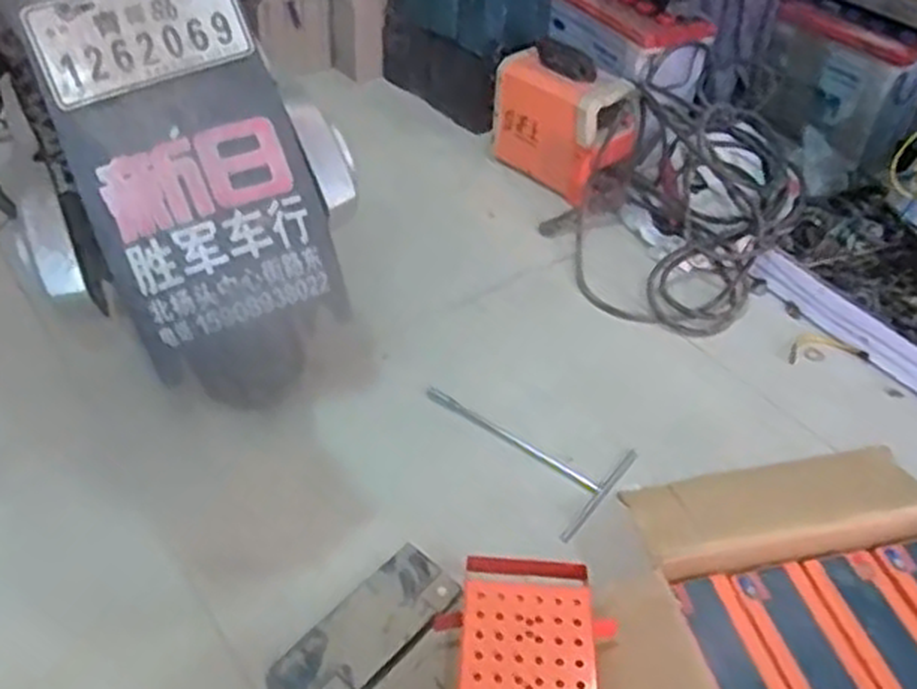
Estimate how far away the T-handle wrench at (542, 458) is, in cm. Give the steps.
Edge pixels: (428, 387), (571, 540)
True span across the view ≈ 28.7 cm
Span in the image = √((571 - 428)² + (540 - 387)²) = 209 px
Focal length ≈ 850 px
Depth = focal length · true span / span in the image = 850 · 28.7 / 209 = 116.7 cm
